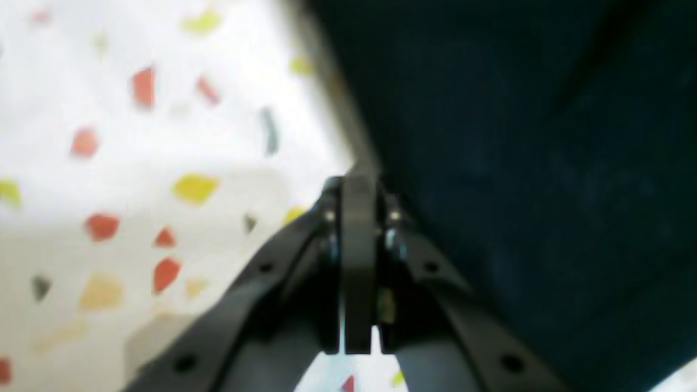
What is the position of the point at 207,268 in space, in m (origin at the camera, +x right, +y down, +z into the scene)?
(-0.044, 0.023, 0.129)

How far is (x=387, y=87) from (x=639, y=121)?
10.7 cm

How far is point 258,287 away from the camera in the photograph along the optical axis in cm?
8.1

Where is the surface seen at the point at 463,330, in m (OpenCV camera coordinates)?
(0.020, 0.023, 0.070)

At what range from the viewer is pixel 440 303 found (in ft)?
0.251

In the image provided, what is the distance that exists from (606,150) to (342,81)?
109 mm

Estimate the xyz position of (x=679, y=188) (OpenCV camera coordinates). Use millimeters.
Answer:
(137, -3, 169)

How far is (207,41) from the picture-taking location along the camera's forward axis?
131mm

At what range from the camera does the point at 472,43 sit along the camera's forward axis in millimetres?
147

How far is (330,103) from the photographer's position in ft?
0.445

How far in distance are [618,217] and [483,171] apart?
0.210ft

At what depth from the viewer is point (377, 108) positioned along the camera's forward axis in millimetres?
139

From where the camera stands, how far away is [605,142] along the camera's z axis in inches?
6.43

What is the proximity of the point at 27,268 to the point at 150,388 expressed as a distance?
0.297ft

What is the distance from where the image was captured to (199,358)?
0.065 metres

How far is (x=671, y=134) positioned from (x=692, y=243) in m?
0.047

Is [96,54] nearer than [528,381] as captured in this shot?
No

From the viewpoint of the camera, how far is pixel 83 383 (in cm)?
12.3

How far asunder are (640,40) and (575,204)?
0.067 m

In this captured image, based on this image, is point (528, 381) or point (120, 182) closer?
point (528, 381)

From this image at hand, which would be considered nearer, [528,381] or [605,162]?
[528,381]
